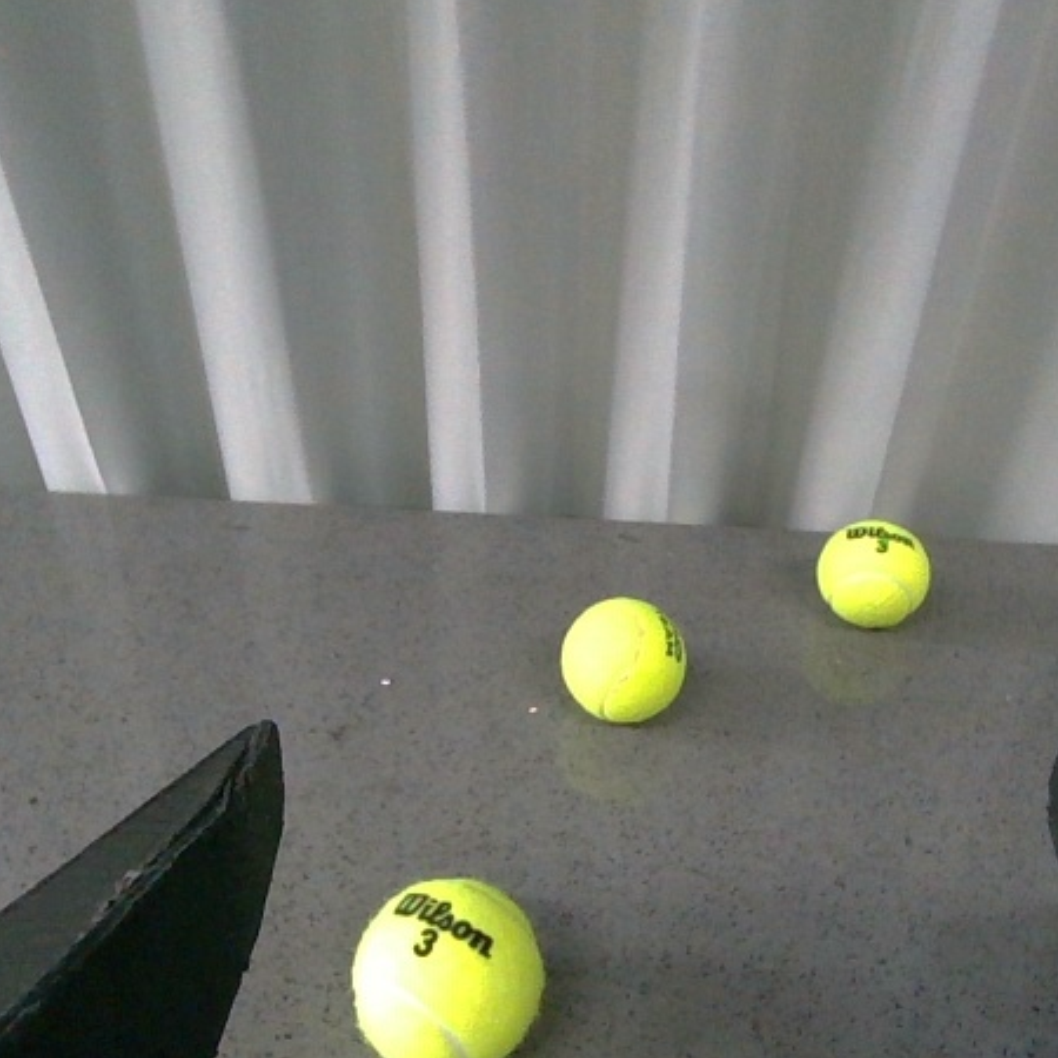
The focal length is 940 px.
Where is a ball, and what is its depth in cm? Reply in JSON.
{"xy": [450, 976], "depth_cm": 31.3}
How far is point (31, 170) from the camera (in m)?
0.585
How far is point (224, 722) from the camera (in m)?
0.499
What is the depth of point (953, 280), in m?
0.616
